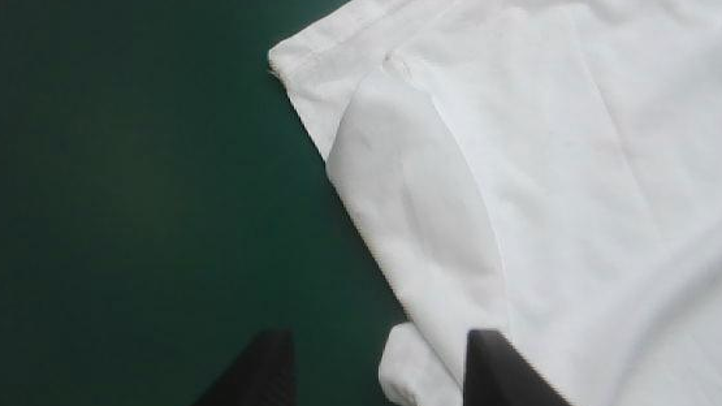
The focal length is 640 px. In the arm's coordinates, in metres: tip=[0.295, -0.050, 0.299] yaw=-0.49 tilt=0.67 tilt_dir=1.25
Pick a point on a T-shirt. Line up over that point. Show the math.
T-shirt: at (415, 206)
Spot straight below the gripper: (439, 391)
Error right in the image ≈ -0.007 m
Error up in the image ≈ 0.092 m
Image right, in the arm's axes = (cos(yaw), sin(yaw)) = (cos(-0.49), sin(-0.49)) = (0.882, -0.471)
Image up, in the arm's axes = (-sin(yaw), cos(yaw)) = (0.471, 0.882)
Move = error right × image right + error up × image up = -0.007 × (0.882, -0.471) + 0.092 × (0.471, 0.882) = (0.037, 0.084) m
New position = tip + move = (0.295, -0.050) + (0.037, 0.084) = (0.332, 0.034) m
Distance to move = √(0.037² + 0.084²) = 0.092 m
Lined up before moving (within 0.02 m)? 0.092 ≥ 0.02, so no
